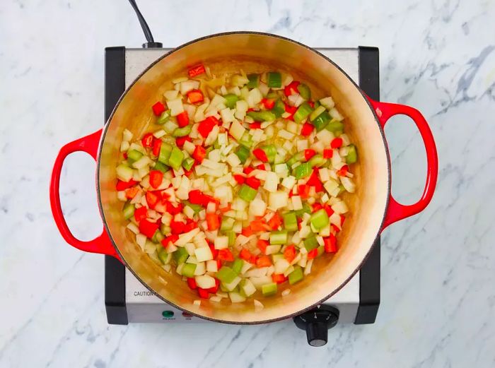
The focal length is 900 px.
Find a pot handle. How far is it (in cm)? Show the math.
Pixel: (431, 159)
Opposite edges: (406, 106), (414, 213)
Apparent size = √((414 - 406)² + (213 - 106)²) = 107 px
Real size ≈ 9.9 cm
Depth = focal length × real size / apparent size = 900 × 9.9 / 107 = 83.3 cm
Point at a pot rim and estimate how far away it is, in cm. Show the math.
Pixel: (382, 215)
Opposite edges: (160, 56), (327, 298)
Apparent size = √((327 - 160)² + (298 - 56)²) = 294 px
Real size ≈ 26.9 cm
Depth = focal length × real size / apparent size = 900 × 26.9 / 294 = 82.3 cm
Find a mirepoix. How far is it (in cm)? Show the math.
Pixel: (237, 181)
Opposite edges: (137, 243), (343, 118)
Apparent size = √((343 - 137)² + (243 - 118)²) = 241 px
Real size ≈ 23.9 cm
Depth = focal length × real size / apparent size = 900 × 23.9 / 241 = 89.3 cm
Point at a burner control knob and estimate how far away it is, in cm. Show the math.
Pixel: (317, 323)
Opposite edges: (306, 336), (334, 308)
Apparent size = √((334 - 306)² + (336 - 308)²) = 40 px
Real size ≈ 3.9 cm
Depth = focal length × real size / apparent size = 900 × 3.9 / 40 = 87.8 cm
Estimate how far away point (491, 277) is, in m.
0.97
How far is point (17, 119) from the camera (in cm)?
95.7
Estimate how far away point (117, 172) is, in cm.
87.1
